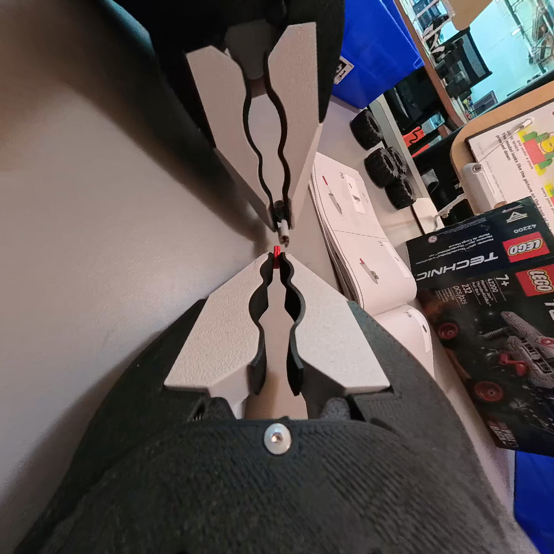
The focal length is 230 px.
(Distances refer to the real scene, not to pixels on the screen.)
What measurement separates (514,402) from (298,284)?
0.392 meters

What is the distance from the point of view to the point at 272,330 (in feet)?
0.518

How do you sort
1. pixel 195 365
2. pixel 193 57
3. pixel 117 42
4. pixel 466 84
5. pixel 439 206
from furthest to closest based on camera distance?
pixel 466 84 > pixel 439 206 > pixel 117 42 > pixel 193 57 > pixel 195 365

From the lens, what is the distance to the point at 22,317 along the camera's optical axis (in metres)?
0.088

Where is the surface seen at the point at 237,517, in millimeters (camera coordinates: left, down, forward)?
(7, 41, 40)

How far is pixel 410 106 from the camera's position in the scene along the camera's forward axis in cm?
175.1

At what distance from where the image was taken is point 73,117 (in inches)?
4.76

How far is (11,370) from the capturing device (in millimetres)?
82

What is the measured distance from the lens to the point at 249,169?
5.44 inches

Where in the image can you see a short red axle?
(276,251)

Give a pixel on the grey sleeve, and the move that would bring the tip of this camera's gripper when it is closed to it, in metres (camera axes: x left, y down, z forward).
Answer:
(283, 229), offset (-0.004, -0.017, 0.001)

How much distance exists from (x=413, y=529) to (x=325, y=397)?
0.031 metres

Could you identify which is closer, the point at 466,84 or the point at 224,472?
the point at 224,472

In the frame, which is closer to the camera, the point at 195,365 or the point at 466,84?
the point at 195,365

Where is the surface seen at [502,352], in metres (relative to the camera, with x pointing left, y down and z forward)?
(-0.279, 0.093, 0.287)

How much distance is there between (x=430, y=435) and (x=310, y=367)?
31mm

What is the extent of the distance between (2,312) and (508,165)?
21.13 inches

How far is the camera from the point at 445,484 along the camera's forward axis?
0.043 meters

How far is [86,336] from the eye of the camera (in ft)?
0.321
